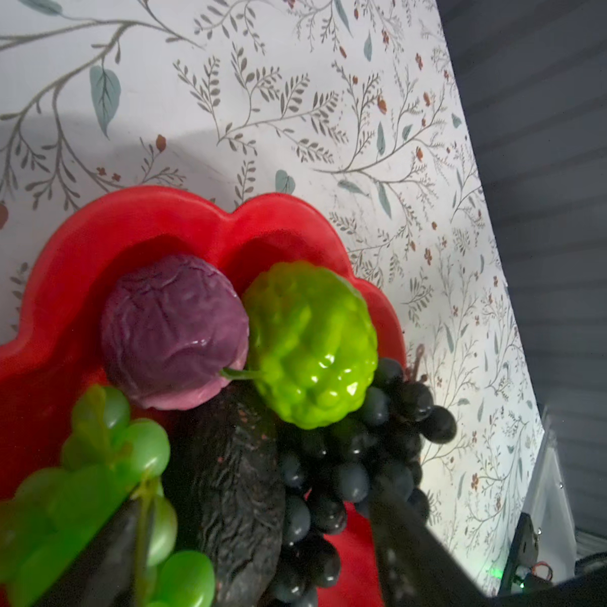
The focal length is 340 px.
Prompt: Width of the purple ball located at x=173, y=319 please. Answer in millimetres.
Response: 53 millimetres, roughly.

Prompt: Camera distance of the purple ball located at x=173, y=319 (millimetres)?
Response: 119 millimetres, roughly.

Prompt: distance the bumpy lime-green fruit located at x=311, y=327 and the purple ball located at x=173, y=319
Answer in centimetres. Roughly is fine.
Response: 6 centimetres

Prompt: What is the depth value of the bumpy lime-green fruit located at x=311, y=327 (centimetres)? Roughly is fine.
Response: Roughly 14 centimetres from the viewpoint.

